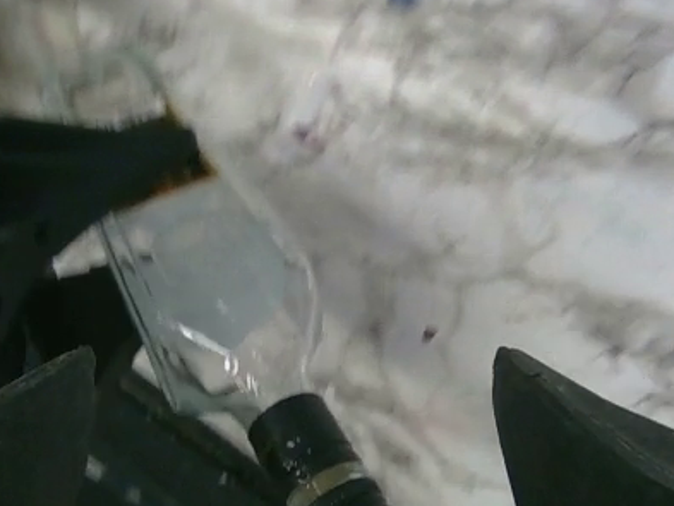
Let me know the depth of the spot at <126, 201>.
It's about 25.9cm away.
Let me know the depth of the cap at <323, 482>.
It's about 20.3cm away.
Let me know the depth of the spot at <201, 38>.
It's about 46.5cm away.
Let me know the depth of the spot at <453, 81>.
It's about 40.2cm away.
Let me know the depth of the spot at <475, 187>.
It's about 39.8cm away.
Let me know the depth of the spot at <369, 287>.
It's about 42.4cm away.
